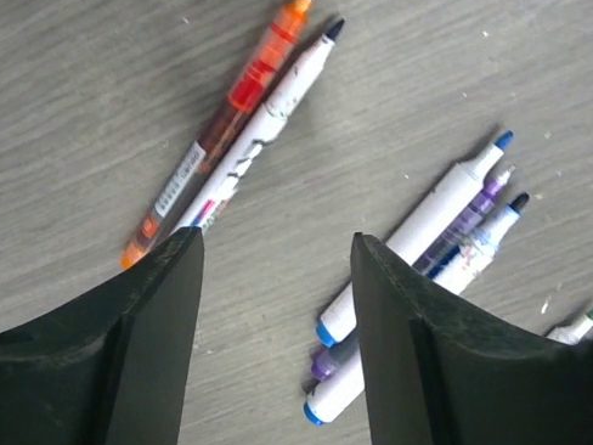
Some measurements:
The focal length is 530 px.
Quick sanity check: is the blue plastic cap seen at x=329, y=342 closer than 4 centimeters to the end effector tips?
No
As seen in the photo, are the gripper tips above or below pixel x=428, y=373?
Above
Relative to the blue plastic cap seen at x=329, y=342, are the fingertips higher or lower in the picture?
Higher
